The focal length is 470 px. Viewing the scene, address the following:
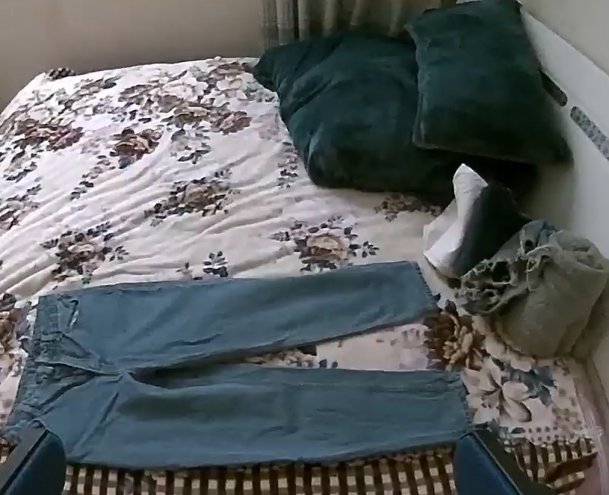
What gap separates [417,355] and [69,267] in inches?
32.14

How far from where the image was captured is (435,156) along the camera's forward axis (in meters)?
1.163

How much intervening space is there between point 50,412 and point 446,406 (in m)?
0.747

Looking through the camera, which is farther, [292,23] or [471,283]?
[292,23]

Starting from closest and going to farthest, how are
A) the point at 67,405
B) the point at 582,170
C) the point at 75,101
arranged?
the point at 67,405 → the point at 582,170 → the point at 75,101

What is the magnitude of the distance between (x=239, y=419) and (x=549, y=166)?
1052 mm

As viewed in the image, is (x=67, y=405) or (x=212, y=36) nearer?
(x=67, y=405)

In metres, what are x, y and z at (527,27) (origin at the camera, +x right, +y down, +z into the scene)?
(0.727, -0.721, 1.262)

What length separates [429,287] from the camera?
1.025 m

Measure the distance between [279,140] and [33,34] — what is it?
1.499 metres

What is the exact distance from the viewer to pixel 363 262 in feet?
3.503

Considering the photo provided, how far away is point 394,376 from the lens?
854 millimetres

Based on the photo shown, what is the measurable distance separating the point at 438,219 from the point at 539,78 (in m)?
0.511

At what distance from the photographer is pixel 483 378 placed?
0.855m

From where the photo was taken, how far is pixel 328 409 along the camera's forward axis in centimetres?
80.5

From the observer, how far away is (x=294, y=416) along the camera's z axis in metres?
0.791

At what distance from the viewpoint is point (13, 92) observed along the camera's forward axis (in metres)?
2.036

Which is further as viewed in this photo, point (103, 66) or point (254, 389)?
point (103, 66)

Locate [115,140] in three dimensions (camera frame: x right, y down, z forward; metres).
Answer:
(-0.610, -0.362, 1.416)

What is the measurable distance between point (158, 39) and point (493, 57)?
150.2 centimetres

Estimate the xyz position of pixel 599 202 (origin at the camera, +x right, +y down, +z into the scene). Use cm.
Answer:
(71.5, -12.8, 96.3)

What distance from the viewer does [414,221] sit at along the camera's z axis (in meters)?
1.178

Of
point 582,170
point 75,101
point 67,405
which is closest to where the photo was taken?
point 67,405
